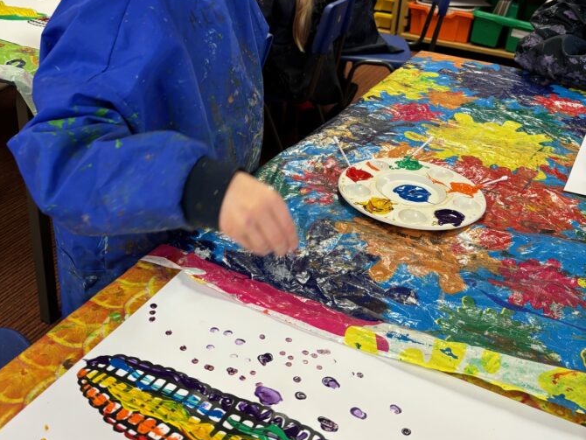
In the real world, how long is the paint palette seen at x=412, y=194 (millimeters)? 170 mm
What's the distance from my viewpoint to the paint palette seen at x=412, y=194 (millimeters)? 1019 mm
